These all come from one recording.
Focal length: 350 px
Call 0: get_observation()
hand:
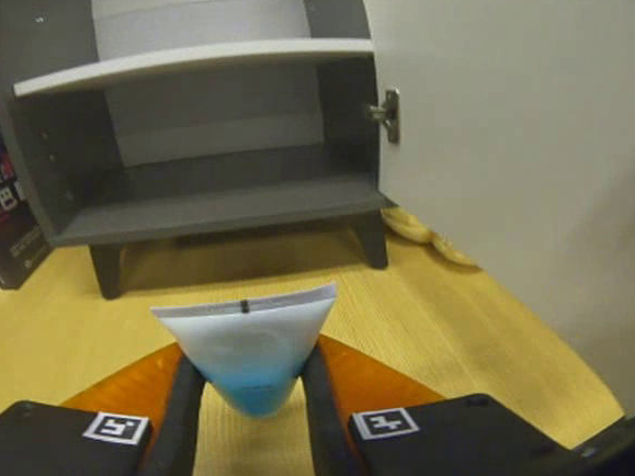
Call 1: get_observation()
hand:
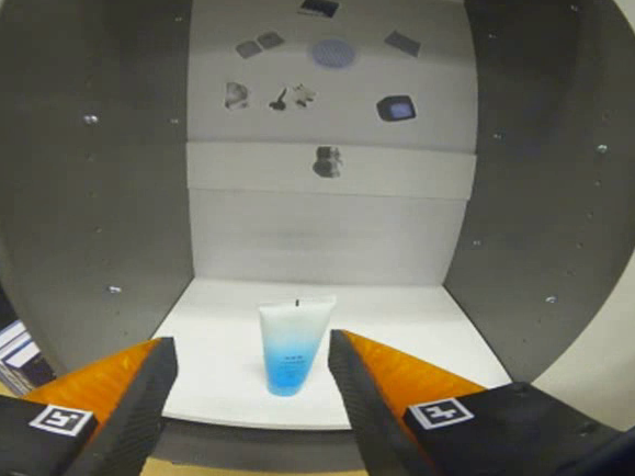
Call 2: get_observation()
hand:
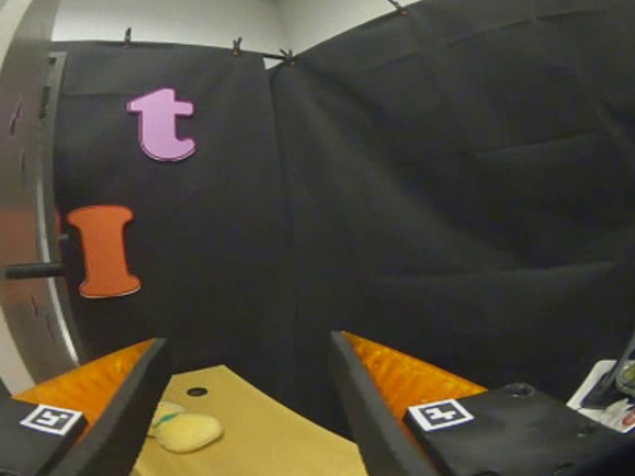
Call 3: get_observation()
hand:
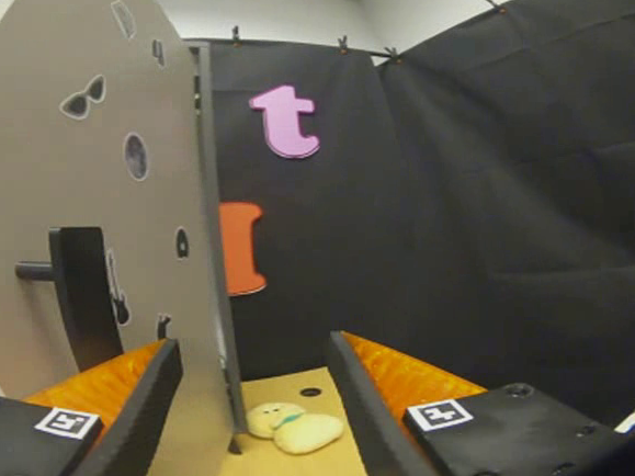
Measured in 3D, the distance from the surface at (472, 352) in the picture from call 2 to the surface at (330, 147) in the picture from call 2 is 77.8 cm.
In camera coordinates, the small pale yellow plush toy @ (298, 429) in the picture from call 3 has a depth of 69.0 cm.
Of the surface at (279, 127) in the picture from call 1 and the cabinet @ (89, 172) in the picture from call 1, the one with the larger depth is the surface at (279, 127) in the picture from call 1.
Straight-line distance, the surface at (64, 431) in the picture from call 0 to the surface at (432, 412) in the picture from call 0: 9.5 cm.
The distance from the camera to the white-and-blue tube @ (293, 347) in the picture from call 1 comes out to 26.8 cm.
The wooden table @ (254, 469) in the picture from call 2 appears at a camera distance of 61.8 cm.
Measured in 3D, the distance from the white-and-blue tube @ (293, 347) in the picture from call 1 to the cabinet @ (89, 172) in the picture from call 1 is 20.2 cm.
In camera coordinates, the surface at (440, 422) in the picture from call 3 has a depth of 8.5 cm.
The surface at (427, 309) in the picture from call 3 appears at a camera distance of 106.0 cm.
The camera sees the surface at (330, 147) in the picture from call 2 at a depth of 108.5 cm.
